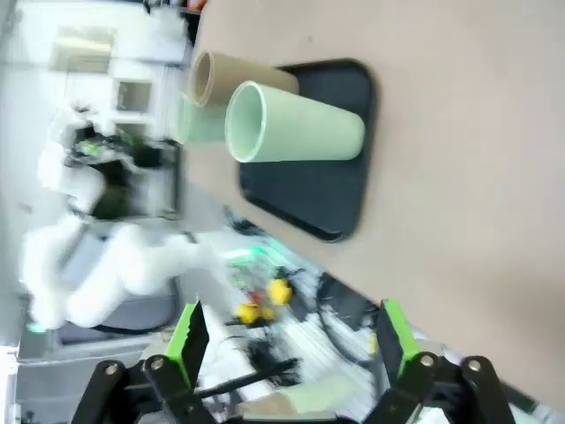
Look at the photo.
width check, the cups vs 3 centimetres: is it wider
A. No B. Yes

B.

